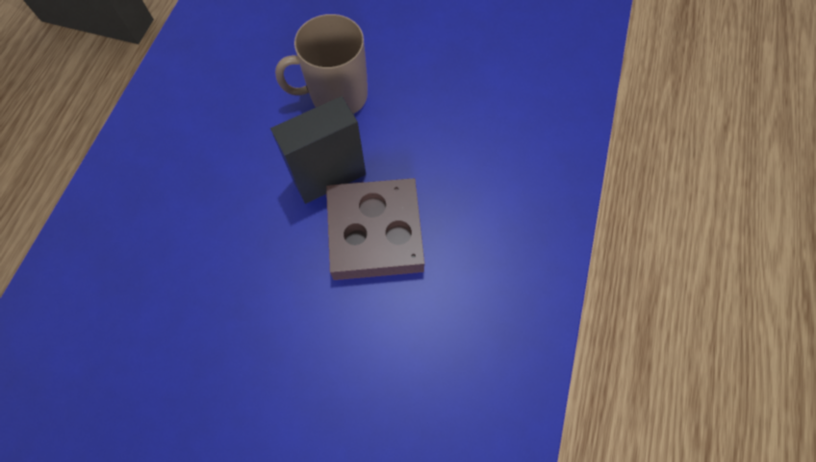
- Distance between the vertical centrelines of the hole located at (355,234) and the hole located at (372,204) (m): 0.040
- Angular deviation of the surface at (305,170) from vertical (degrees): 0
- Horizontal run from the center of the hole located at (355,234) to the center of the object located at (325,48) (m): 0.214
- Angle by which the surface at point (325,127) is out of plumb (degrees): 90
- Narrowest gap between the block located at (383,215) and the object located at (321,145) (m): 0.005
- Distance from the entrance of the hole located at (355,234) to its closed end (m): 0.021
